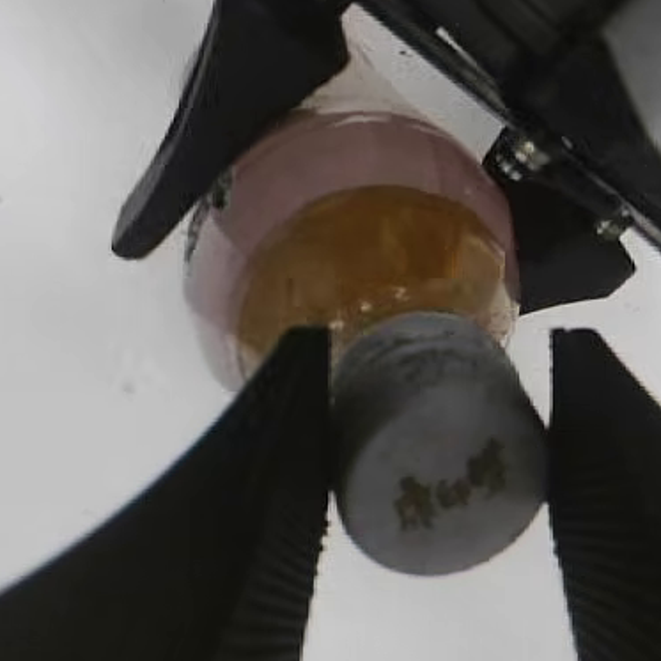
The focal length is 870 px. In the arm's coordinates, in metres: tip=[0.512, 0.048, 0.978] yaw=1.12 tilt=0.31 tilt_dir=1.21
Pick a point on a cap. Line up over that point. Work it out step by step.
Cap: at (440, 472)
Where the gripper would land: (444, 399)
Offset right in the picture ≈ -0.004 m
Offset up in the picture ≈ -0.003 m
Picture right, in the arm's axes = (cos(yaw), sin(yaw)) = (cos(1.12), sin(1.12)) = (0.436, 0.900)
Picture up, in the arm's axes = (-sin(yaw), cos(yaw)) = (-0.900, 0.436)
Move = offset right × picture right + offset up × picture up = -0.004 × (0.436, 0.900) + (-0.003) × (-0.900, 0.436) = (0.001, -0.005) m
Goal = tip + move = (0.512, 0.048) + (0.001, -0.005) = (0.513, 0.043) m
Length of the move = √(0.001² + (-0.005)²) = 0.005 m
Lined up to begin with (within 0.02 m)? 0.005 < 0.02, so yes
